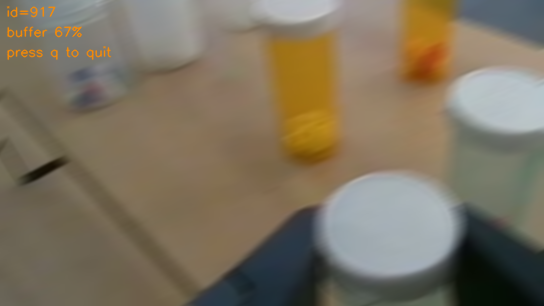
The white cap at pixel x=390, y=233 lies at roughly 9.2 centimeters from the camera.
